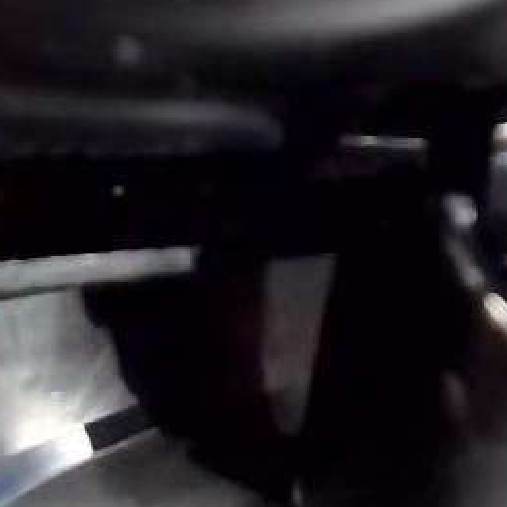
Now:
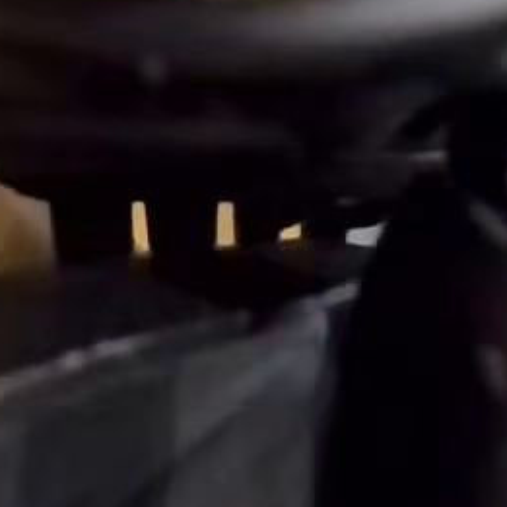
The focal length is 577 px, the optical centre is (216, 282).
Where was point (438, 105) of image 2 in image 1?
on the gripper
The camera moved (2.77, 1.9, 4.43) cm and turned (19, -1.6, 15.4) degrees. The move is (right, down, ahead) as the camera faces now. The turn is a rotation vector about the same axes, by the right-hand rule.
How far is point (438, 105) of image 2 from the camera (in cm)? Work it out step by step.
Same point in image 1: it moves with the camera, so can't triangulate
Depth ≈ 4.5 cm
